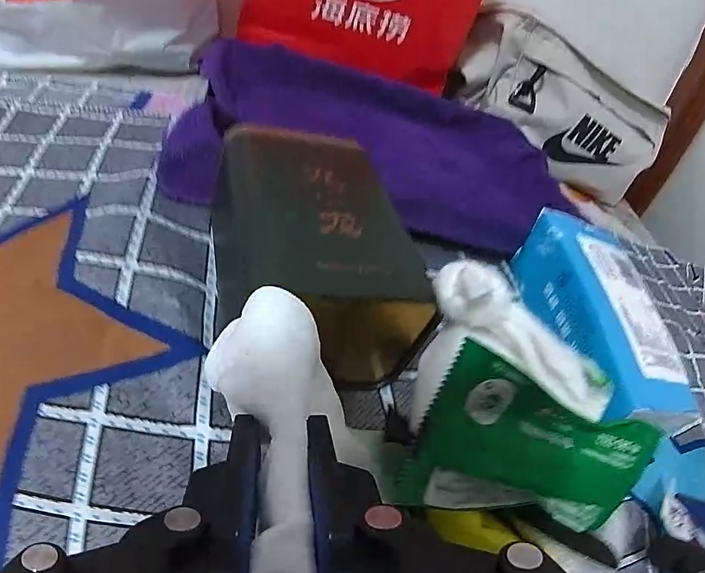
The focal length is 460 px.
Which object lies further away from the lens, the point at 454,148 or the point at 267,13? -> the point at 454,148
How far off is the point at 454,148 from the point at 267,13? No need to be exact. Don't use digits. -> twenty-three centimetres
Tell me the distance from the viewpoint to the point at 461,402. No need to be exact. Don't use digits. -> fourteen centimetres
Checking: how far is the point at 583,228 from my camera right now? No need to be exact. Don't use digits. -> thirty centimetres
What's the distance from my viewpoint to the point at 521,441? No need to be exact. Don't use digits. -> fourteen centimetres
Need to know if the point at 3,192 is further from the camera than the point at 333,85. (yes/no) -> no
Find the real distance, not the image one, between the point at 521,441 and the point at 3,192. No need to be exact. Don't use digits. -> twenty-nine centimetres
